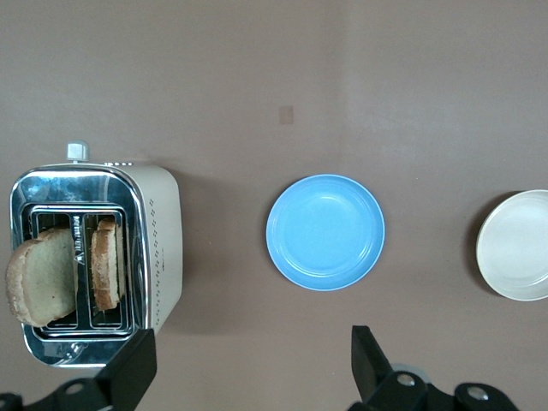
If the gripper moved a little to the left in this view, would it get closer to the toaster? yes
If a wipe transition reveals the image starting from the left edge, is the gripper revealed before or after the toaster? after
